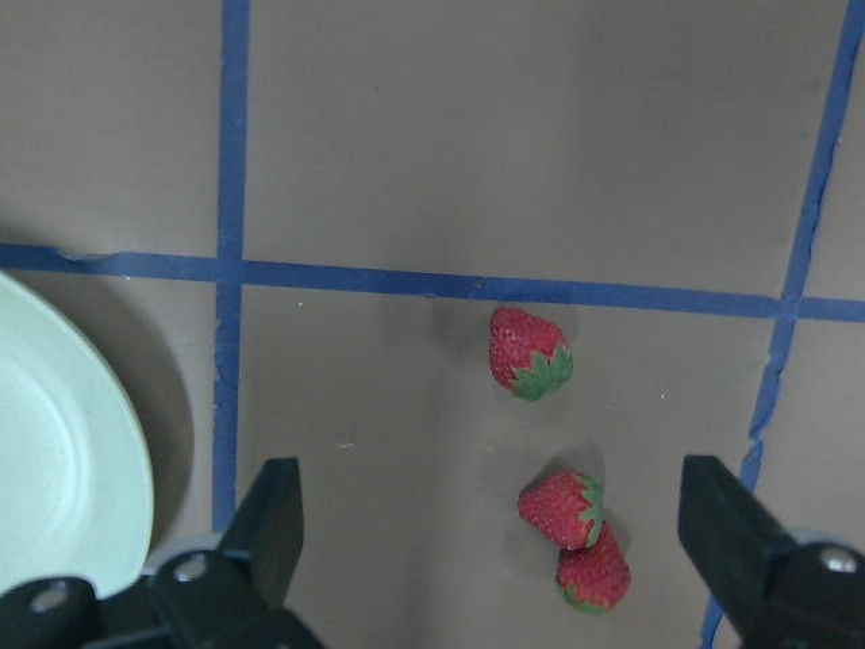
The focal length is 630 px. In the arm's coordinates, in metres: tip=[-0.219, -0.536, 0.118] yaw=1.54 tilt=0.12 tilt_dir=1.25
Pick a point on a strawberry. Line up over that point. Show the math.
Strawberry: at (530, 357)
Where the gripper would land: (447, 353)
Offset right in the image ≈ 0.030 m
Offset up in the image ≈ 0.005 m
Image right, in the arm's axes = (cos(yaw), sin(yaw)) = (cos(1.54), sin(1.54)) = (0.031, 1.000)
Image up, in the arm's axes = (-sin(yaw), cos(yaw)) = (-1.000, 0.031)
Move = offset right · image right + offset up · image up = 0.030 · (0.031, 1.000) + 0.005 · (-1.000, 0.031) = (-0.004, 0.030) m
New position = tip + move = (-0.219, -0.536) + (-0.004, 0.030) = (-0.223, -0.506) m
Distance to move = √((-0.004)² + 0.030²) = 0.030 m
Lined up already (within 0.02 m)? 0.030 ≥ 0.02, so no
